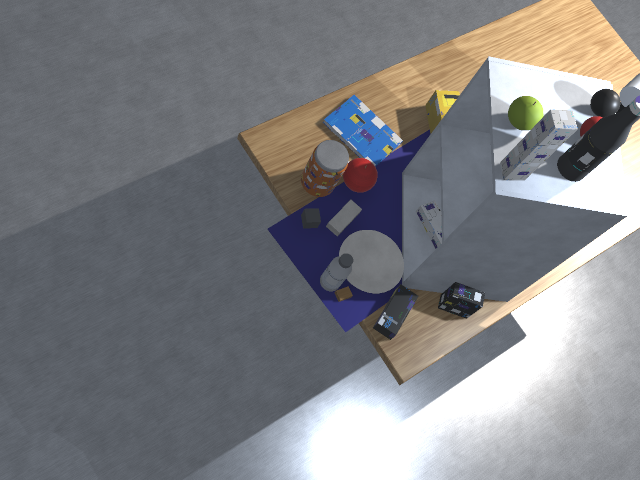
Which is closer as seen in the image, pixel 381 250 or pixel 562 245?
pixel 562 245

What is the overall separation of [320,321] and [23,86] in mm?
1259

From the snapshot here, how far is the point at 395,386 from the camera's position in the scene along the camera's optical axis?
8.802 ft

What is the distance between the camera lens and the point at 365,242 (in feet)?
6.495

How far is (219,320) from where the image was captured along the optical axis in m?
2.618

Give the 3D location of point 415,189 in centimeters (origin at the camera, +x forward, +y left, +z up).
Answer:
(207.3, -23.9, 12.6)

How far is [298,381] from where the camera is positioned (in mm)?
2605

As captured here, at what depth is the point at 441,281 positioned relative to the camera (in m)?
1.922

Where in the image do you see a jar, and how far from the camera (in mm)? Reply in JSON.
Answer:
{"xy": [325, 168], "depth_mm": 1883}

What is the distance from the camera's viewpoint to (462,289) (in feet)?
6.242

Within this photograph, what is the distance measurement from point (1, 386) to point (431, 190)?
1.340 m

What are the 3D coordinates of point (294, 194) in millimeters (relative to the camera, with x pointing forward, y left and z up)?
(1991, 61, 109)

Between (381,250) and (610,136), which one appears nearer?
(610,136)

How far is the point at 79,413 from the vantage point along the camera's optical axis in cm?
239.8

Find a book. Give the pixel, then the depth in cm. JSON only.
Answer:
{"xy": [362, 131], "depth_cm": 209.5}

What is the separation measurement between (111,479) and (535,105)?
1.578m

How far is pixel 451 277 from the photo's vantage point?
1897 mm

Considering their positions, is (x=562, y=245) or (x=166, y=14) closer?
(x=562, y=245)

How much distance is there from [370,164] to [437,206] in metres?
0.196
